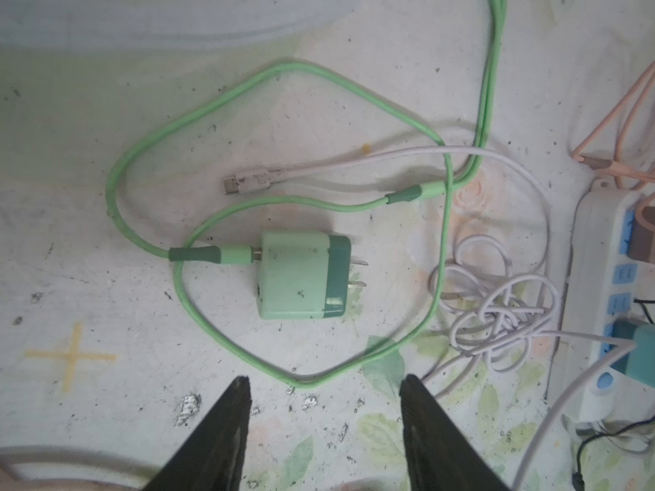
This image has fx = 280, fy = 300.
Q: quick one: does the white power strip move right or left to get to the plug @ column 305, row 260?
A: left
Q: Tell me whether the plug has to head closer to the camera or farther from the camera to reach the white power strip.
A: farther
